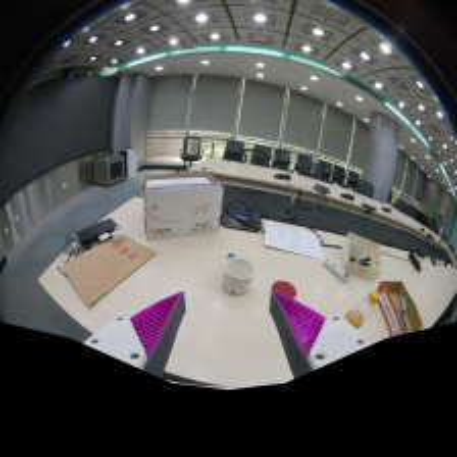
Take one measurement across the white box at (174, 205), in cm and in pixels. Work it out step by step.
Actual size ≈ 30.1 cm
Edge pixels: (145, 208), (221, 202)
Size in pixels = √((221 - 145)² + (208 - 202)²) = 76 px
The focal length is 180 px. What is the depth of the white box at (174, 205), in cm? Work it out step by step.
Distance from the camera = focal length · actual size / size in pixels = 180 · 30.1 / 76 = 71.3 cm
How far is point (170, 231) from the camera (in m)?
0.704
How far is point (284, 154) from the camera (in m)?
4.633
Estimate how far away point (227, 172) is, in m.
1.963
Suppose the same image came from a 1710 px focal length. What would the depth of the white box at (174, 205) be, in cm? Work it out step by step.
Distance from the camera = focal length · actual size / size in pixels = 1710 · 30.1 / 76 = 677.2 cm
